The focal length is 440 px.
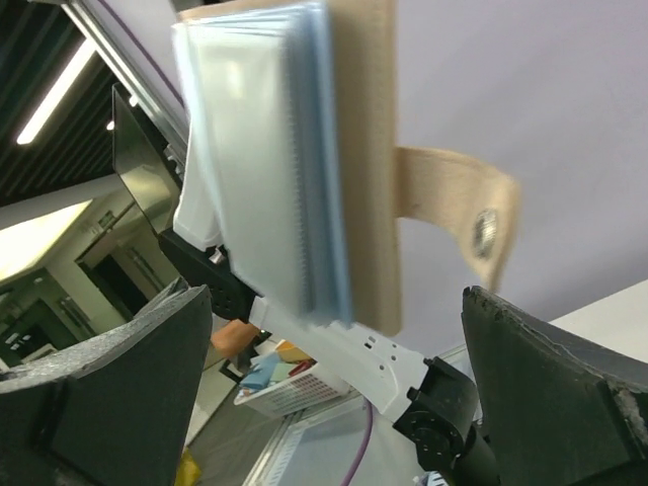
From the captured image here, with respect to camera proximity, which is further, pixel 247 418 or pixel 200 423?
pixel 200 423

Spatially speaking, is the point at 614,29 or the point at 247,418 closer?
the point at 614,29

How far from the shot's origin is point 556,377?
0.271ft

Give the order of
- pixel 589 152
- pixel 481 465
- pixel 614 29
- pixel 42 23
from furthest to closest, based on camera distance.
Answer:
pixel 42 23
pixel 589 152
pixel 614 29
pixel 481 465

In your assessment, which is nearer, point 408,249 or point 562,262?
point 562,262

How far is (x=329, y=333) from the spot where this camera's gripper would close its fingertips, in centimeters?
31.8

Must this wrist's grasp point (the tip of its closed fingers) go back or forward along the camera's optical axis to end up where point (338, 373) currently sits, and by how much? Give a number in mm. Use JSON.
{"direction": "forward", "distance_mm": 316}

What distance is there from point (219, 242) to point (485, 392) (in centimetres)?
39.1

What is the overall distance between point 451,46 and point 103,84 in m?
3.505

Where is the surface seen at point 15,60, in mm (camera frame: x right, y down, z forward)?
(-1829, -1087, 2653)

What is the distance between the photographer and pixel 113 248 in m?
4.785

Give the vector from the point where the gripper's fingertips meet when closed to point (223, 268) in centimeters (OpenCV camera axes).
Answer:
(-11.1, 1.0, 32.3)

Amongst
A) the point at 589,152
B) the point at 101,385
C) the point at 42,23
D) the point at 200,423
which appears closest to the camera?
the point at 101,385

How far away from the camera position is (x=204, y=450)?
12.203ft

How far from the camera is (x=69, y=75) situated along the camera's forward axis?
3042 millimetres

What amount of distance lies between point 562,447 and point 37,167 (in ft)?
14.750

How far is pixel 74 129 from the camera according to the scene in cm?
365.9

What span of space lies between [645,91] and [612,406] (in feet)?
2.139

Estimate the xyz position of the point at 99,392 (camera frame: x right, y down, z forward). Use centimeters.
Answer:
(-4.1, 2.7, 8.1)

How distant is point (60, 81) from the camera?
304.6 centimetres

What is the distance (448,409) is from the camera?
427mm

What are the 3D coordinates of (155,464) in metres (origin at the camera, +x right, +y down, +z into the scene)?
(-0.040, 0.052, 0.104)

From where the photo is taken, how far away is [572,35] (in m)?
0.556

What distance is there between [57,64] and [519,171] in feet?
10.525

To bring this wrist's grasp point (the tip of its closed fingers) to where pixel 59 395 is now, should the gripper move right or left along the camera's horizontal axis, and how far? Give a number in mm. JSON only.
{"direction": "left", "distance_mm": 46}

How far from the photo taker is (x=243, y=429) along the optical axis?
3516 mm

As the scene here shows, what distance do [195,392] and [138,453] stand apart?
0.037 meters
